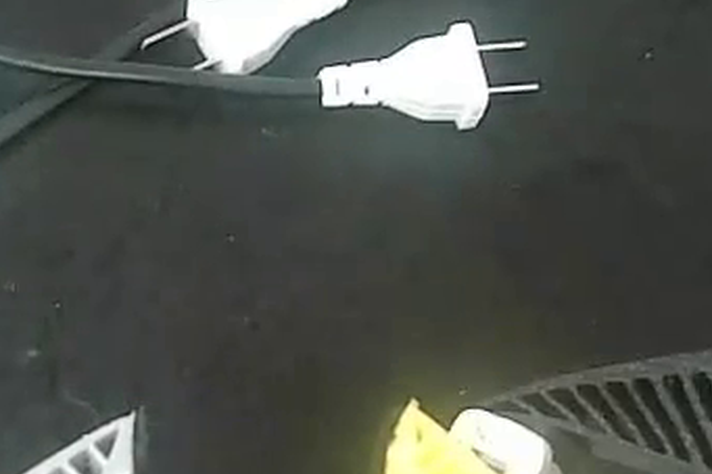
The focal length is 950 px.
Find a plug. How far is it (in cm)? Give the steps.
Pixel: (435, 82)
Opposite edges: (413, 42), (439, 119)
Span in pixels = √((439 - 413)² + (119 - 42)²) = 81 px
Real span ≈ 1.9 cm
Distance from the camera = focal length × real span / span in pixels = 950 × 1.9 / 81 = 22.3 cm
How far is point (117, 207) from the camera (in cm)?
22.3
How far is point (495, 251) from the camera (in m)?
0.223
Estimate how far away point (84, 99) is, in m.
0.233
